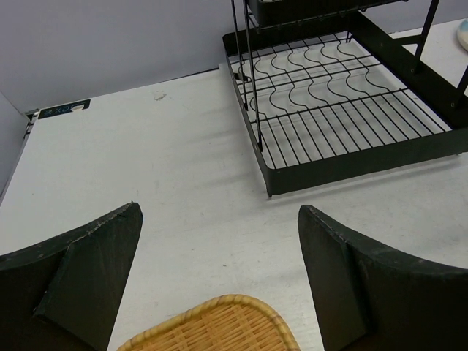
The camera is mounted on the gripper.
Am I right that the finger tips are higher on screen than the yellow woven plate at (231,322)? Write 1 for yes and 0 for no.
1
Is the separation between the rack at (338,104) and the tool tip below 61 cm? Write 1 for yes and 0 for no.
1
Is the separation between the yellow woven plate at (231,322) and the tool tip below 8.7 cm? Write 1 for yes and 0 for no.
0
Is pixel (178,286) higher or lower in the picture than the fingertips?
lower
